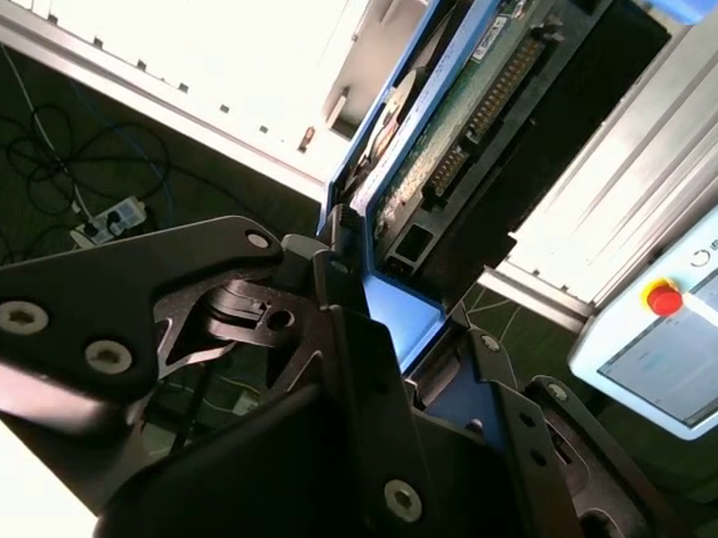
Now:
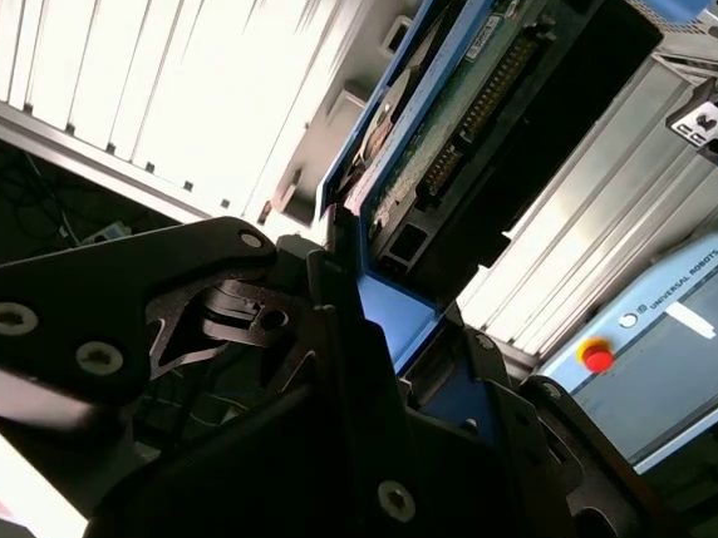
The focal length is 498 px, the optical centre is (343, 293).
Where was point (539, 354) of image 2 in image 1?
[594, 302]
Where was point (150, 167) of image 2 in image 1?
[183, 87]
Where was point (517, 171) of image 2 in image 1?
moved
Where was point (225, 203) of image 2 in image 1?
[263, 129]
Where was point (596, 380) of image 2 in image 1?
[659, 329]
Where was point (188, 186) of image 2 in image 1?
[225, 109]
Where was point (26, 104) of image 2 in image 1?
[51, 15]
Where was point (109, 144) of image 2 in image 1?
[140, 62]
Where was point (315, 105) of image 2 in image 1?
[363, 14]
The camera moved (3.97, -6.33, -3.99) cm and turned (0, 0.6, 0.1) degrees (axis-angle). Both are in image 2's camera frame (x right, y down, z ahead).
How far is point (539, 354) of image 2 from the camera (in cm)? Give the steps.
Same point in image 1: (594, 302)
Lens distortion: small
Without the rotation = (594, 302) rotated by (0, -0.6, -0.1) degrees = (588, 302)
Shift in y = 302 − 354 = -52 px
Pixels from centre = 302 − 293 = 9 px
Depth = (focal length × move down − pixels from centre × move ahead) ÷ shift = (498 × (-6.33) − 9 × (-3.99)) ÷ (-52) = (-3152.34 − (-35.91)) ÷ (-52) = -3116.43 ÷ (-52) = 59.9 cm
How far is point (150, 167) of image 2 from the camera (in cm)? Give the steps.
Same point in image 1: (183, 87)
Lens distortion: small
Without the rotation = (183, 87) rotated by (0, -0.6, -0.1) degrees = (177, 87)
Shift in y = 87 − 167 = -80 px
Pixels from centre = 87 − 293 = -206 px
Depth = (focal length × move down − pixels from centre × move ahead) ÷ shift = (498 × (-6.33) − (-206) × (-3.99)) ÷ (-80) = (-3152.34 − 821.94) ÷ (-80) = -3974.28 ÷ (-80) = 49.7 cm
